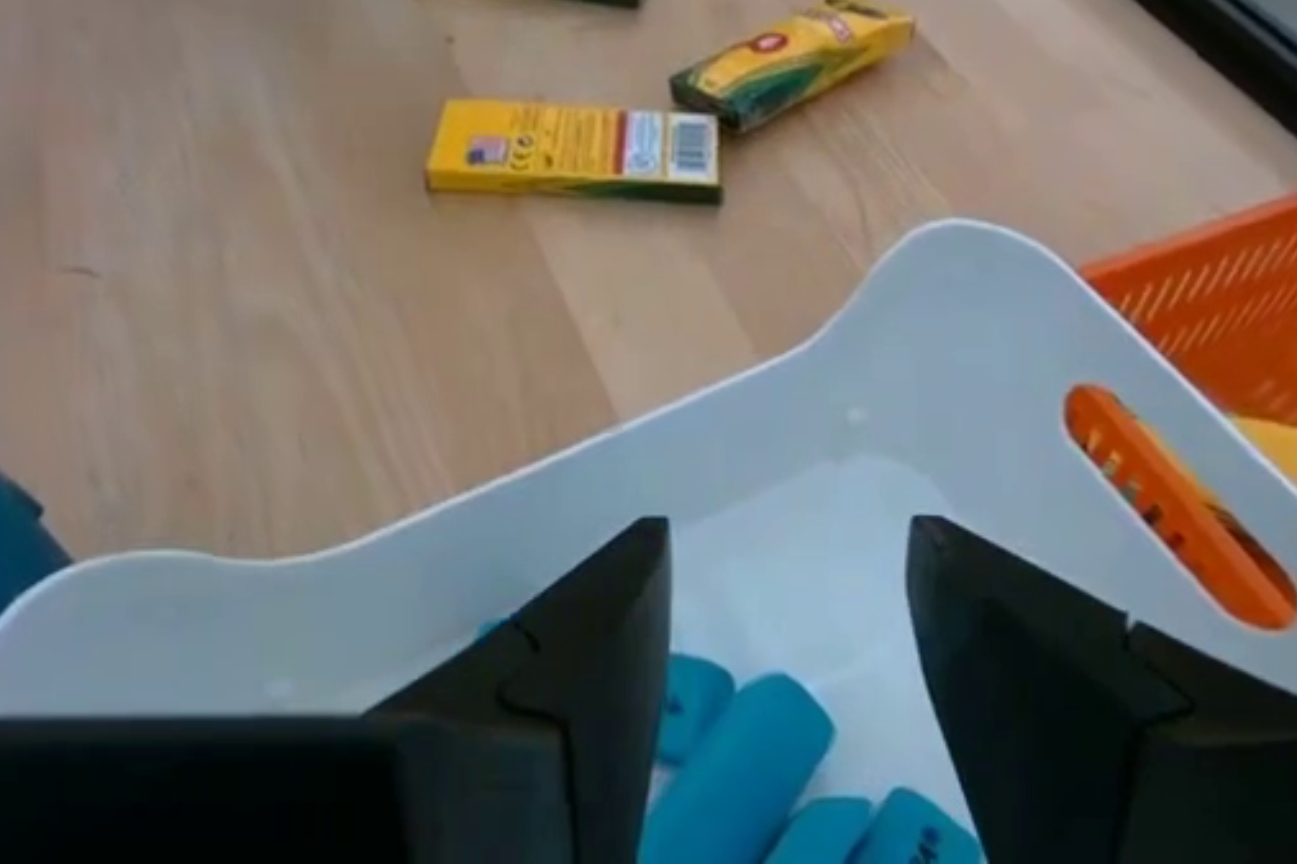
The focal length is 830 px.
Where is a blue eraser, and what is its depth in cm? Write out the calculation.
Position in the image: (724, 803)
Edges: (692, 753), (785, 818)
Size in pixels = sqrt((785 - 692)**2 + (818 - 753)**2) = 113 px
Real size ~ 2.3 cm
Depth = focal length * real size / size in pixels = 830 * 2.3 / 113 = 16.9 cm
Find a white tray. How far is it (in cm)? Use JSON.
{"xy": [895, 424], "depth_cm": 22.0}
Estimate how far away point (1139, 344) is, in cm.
15.7
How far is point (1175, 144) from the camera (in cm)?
32.1
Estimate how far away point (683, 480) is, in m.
0.20
